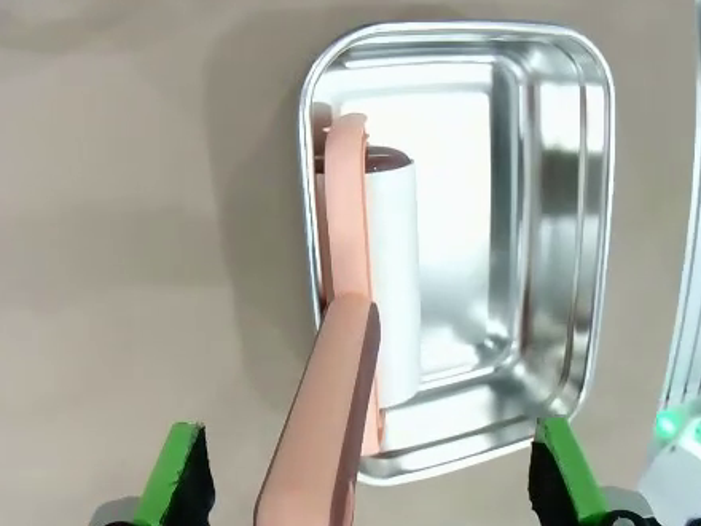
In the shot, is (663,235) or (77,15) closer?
(77,15)

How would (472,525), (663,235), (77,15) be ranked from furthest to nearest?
(472,525)
(663,235)
(77,15)

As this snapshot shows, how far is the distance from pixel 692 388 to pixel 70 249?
0.65 metres

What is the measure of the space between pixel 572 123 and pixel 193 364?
0.20 meters

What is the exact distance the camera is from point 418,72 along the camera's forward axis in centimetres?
24.0

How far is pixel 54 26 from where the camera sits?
19.7 centimetres

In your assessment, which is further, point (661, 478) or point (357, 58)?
point (661, 478)

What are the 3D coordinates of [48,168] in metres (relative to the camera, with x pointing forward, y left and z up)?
(0.214, 0.124, 0.039)

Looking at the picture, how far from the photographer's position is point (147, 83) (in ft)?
0.71

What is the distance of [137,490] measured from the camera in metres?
0.27

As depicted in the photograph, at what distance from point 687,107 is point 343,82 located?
0.21 m

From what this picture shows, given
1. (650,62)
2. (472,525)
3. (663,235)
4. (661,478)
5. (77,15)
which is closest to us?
(77,15)

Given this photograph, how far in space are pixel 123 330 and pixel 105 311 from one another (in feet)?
0.04

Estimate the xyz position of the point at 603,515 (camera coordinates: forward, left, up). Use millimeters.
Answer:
(98, -49, -49)

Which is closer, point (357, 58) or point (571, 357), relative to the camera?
point (357, 58)

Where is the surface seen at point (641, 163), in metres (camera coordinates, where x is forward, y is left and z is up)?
(0.292, -0.161, 0.056)

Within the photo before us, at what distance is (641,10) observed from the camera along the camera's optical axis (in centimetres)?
26.3

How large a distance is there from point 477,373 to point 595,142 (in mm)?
134

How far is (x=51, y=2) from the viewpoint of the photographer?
0.636ft

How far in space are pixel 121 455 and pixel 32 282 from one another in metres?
0.10

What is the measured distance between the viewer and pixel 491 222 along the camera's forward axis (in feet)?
0.90

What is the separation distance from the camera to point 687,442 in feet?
1.87

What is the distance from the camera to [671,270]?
323 mm
